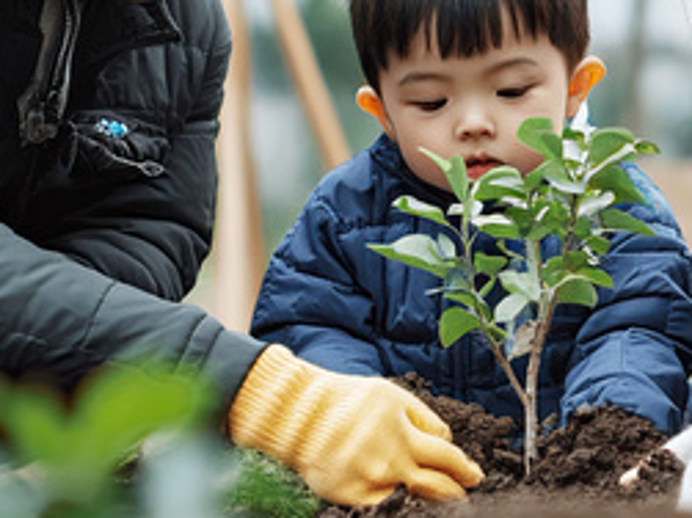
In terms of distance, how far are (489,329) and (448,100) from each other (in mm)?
605

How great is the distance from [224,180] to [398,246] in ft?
8.29

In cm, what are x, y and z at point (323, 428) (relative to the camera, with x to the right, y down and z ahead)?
(-2, 18, 183)

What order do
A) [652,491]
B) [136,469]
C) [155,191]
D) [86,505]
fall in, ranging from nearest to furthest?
[86,505] → [652,491] → [136,469] → [155,191]

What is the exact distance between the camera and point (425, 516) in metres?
1.80

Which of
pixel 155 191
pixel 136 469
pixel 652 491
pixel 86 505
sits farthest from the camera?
pixel 155 191

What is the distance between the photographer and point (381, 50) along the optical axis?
2562 mm

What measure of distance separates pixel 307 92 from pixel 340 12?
4.15 metres

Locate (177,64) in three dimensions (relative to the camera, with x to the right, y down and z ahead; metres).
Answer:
(-0.27, -0.31, 2.66)

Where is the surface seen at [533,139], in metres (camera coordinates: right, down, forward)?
(0.21, -0.13, 1.86)

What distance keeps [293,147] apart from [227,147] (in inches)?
127

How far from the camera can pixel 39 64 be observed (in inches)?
92.1

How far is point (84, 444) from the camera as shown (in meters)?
0.65

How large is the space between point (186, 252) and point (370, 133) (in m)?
5.54

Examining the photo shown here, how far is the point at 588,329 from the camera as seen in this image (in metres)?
2.44

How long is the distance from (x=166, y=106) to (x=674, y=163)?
7.63 m

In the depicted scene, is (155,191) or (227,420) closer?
(227,420)

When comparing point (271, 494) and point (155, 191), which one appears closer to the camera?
point (271, 494)

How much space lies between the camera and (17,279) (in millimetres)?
1854

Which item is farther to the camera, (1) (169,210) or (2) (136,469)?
(1) (169,210)

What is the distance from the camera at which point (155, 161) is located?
8.56ft

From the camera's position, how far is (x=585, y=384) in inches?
91.3

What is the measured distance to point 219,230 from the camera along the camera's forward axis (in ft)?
14.7
